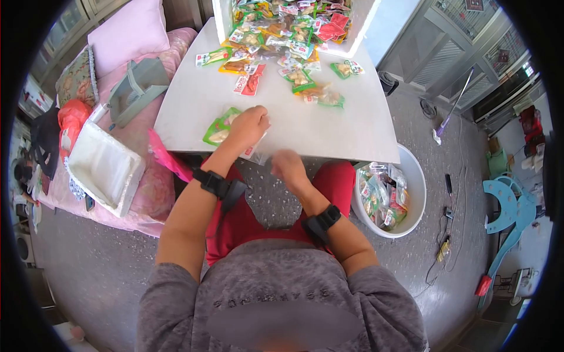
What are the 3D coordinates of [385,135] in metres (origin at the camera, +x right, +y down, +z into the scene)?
(0.335, -0.134, 0.509)

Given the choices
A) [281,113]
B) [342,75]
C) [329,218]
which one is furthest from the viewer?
[342,75]

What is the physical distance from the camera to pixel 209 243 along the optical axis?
0.430m

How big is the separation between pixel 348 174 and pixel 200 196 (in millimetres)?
412

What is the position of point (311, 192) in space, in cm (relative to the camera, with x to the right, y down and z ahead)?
(6.0, 3.4, 37.7)

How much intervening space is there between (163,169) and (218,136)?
0.313 metres

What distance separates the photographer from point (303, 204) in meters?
0.384

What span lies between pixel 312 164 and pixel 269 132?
1.751 feet

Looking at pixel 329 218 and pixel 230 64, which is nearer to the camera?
pixel 329 218

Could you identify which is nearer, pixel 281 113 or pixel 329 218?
pixel 329 218

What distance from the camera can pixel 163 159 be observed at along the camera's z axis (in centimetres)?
43.7

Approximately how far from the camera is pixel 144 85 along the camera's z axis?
49.9 centimetres

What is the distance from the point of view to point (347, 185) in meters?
0.509

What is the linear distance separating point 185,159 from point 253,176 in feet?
1.262

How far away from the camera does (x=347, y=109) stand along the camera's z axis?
51.4 cm

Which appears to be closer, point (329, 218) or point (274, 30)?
point (329, 218)

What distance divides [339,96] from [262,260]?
19.55 inches

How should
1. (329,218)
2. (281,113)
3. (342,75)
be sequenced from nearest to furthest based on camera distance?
(329,218)
(281,113)
(342,75)

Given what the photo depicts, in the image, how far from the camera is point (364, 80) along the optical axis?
22.20 inches

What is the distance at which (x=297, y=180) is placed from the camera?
0.382 metres

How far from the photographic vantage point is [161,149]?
41.7 cm

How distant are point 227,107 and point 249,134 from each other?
0.219 metres

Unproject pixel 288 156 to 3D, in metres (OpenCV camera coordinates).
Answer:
(0.012, -0.042, 0.392)
